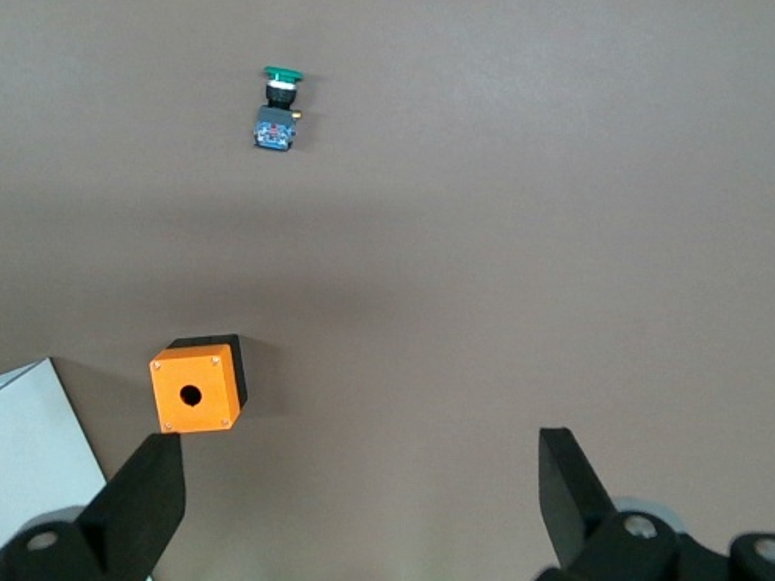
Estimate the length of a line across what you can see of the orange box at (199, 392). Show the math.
Actual span ≈ 9.2 cm
Edge pixels: (195, 339), (202, 429)
Apparent span = sqrt((202 - 195)^2 + (429 - 339)^2) = 90 px
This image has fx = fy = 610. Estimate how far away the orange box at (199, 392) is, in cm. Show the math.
Distance = focal length * actual span / apparent span = 610 * 9.2 / 90 = 62.4 cm
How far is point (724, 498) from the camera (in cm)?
67.4
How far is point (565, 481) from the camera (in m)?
0.122
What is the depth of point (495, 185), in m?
0.622
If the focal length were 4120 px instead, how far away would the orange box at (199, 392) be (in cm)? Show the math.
Distance = focal length * actual span / apparent span = 4120 * 9.2 / 90 = 421.2 cm
